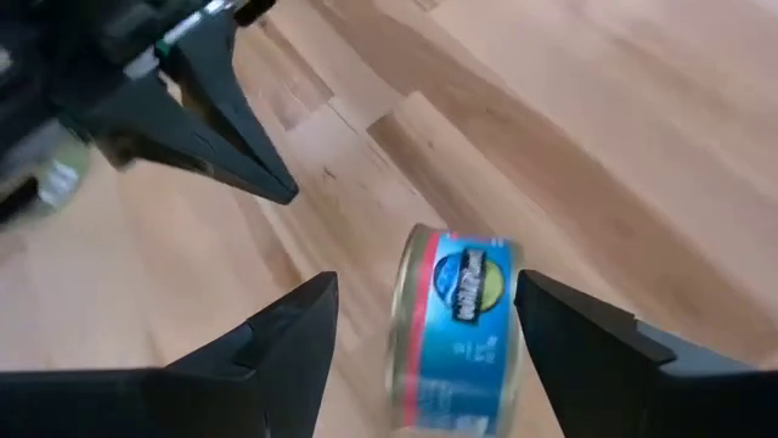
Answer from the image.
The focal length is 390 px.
The in-plane displacement between the gripper axis and the tin @ column 456, row 321 amounts to 1 centimetre to the right and 2 centimetres down.
